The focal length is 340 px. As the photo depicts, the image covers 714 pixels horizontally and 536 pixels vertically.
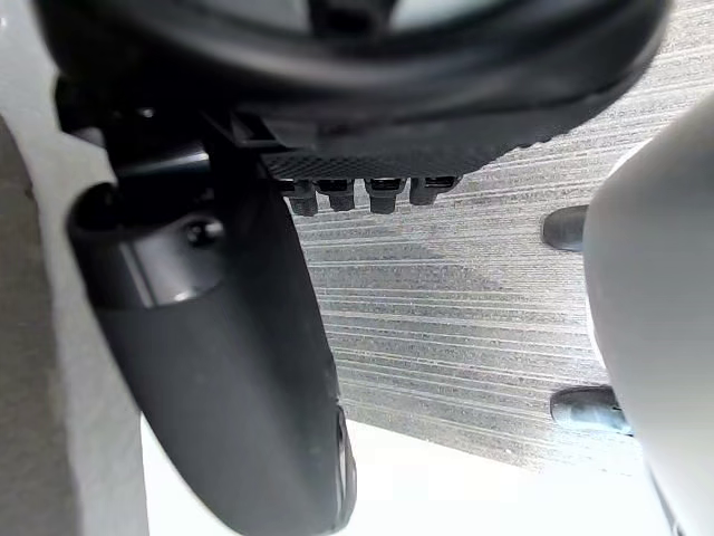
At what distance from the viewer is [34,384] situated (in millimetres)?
138

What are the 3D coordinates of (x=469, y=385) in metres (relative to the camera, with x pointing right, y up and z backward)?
(0.207, -0.220, -0.644)

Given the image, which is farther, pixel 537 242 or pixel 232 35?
pixel 537 242

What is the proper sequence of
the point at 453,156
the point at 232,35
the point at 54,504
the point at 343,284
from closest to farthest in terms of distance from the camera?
the point at 232,35, the point at 453,156, the point at 54,504, the point at 343,284

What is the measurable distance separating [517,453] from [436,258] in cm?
38.5

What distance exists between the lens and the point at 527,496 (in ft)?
1.989

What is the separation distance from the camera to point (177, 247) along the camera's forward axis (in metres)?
0.044

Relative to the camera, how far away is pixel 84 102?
0.047 m

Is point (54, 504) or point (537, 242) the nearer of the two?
point (54, 504)

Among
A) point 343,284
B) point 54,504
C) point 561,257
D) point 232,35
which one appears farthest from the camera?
point 343,284

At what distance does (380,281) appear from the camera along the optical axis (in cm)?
71.4

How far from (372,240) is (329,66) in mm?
668

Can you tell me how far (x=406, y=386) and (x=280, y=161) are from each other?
0.694m

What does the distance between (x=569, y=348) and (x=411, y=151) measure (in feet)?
2.010

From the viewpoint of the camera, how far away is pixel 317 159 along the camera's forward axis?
0.251 feet

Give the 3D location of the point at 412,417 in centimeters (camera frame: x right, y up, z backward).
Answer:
(10.7, -30.6, -70.5)

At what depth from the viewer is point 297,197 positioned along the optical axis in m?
0.106

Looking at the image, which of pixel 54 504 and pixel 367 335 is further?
pixel 367 335

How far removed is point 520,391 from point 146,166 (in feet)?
2.218

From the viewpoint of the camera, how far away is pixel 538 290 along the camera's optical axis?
571 mm

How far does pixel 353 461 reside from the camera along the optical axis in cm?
8.0

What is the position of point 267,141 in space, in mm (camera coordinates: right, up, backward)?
(-18, 25, -65)
